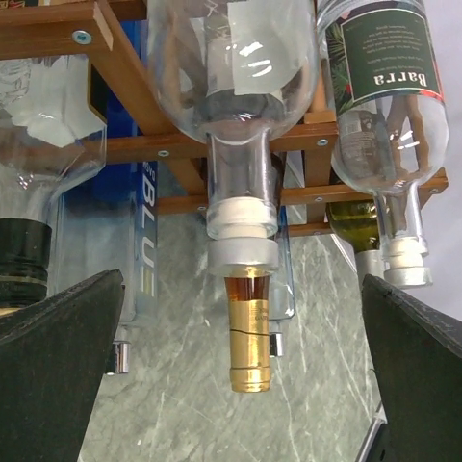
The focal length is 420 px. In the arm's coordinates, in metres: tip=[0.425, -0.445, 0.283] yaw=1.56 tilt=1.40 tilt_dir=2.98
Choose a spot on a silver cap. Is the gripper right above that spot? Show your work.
Silver cap: at (243, 257)
Going straight down, the gripper lands at: (35, 363)
Gap right in the picture ≈ 0.016 m
Gap up in the picture ≈ 0.020 m
Picture right, in the arm's axes = (cos(yaw), sin(yaw)) = (cos(1.56), sin(1.56)) = (0.011, 1.000)
Picture up, in the arm's axes = (-sin(yaw), cos(yaw)) = (-1.000, 0.011)
Move = gap right × picture right + gap up × picture up = 0.016 × (0.011, 1.000) + 0.020 × (-1.000, 0.011) = (-0.020, 0.016) m
New position = tip + move = (0.425, -0.445) + (-0.020, 0.016) = (0.405, -0.429) m
Distance to move = √((-0.020)² + 0.016²) = 0.026 m
Lined up (within 0.02 m)? 0.026 ≥ 0.02, so no
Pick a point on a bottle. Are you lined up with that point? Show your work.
Bottle: at (385, 90)
Going straight down, the gripper lands at: (35, 363)
Gap right in the picture ≈ 0.119 m
Gap up in the picture ≈ 0.168 m
Picture right, in the arm's axes = (cos(yaw), sin(yaw)) = (cos(1.56), sin(1.56)) = (0.011, 1.000)
Picture up, in the arm's axes = (-sin(yaw), cos(yaw)) = (-1.000, 0.011)
Move = gap right × picture right + gap up × picture up = 0.119 × (0.011, 1.000) + 0.168 × (-1.000, 0.011) = (-0.167, 0.121) m
New position = tip + move = (0.425, -0.445) + (-0.167, 0.121) = (0.258, -0.324) m
Distance to move = √((-0.167)² + 0.121²) = 0.206 m
Lined up (within 0.02 m)? 0.206 ≥ 0.02, so no
